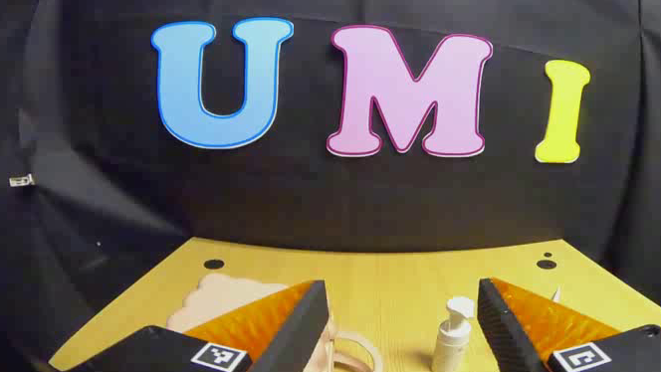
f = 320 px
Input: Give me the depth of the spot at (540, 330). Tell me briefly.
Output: The camera is separated from the spot at (540, 330) by 8.6cm.
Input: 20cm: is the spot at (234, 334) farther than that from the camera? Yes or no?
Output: No
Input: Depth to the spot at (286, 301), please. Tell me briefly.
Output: The depth at the spot at (286, 301) is 13.4cm.
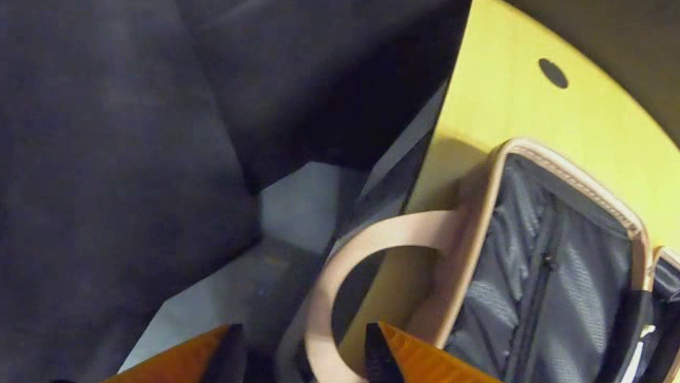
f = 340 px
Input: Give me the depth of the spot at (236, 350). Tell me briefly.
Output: The camera is separated from the spot at (236, 350) by 12.2cm.
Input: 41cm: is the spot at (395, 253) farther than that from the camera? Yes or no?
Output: No
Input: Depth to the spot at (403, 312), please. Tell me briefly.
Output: The depth at the spot at (403, 312) is 21.0cm.
